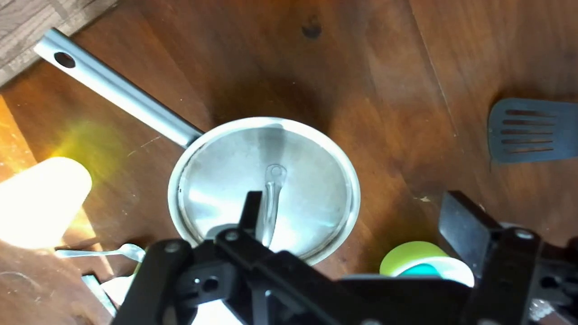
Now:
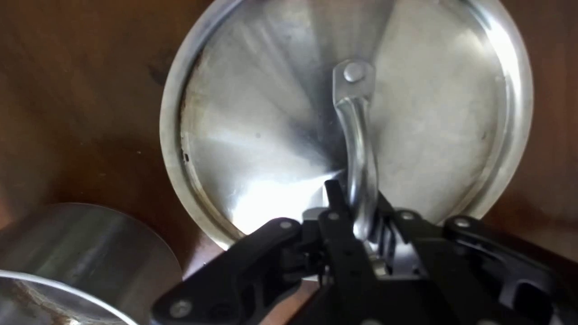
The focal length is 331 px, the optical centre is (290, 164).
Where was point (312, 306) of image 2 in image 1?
on the gripper
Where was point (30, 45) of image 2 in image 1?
[238, 25]
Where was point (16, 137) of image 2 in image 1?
[225, 85]
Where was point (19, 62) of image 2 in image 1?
[231, 36]
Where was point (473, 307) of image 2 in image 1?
on the gripper
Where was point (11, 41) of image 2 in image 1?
[228, 25]
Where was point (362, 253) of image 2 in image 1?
on the gripper
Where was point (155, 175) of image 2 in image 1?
[303, 97]
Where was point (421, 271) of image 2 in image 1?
on the gripper
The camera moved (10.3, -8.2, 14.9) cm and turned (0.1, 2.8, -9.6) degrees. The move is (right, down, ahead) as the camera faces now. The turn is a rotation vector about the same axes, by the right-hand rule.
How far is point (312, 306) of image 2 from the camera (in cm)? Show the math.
Same point in image 1: it moves with the camera, so can't triangulate
Depth by eye ≈ 8.6 cm
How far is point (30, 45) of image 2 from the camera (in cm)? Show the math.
Same point in image 1: (238, 25)
Lens distortion: small
With the camera's turn undone = (238, 25) rotated by (-0.1, -2.8, 9.6) degrees = (246, 17)
Disparity in x = 246 - 30 = 216 px
Pixels from centre = 246 - 290 = -44 px
Depth = (focal length * move right - pixels from centre * move ahead) / disparity = (331 * 10.3 - (-44) * 14.9) / 216 = (3409.3 - (-655.6)) / 216 = 4064.9 / 216 = 18.8 cm
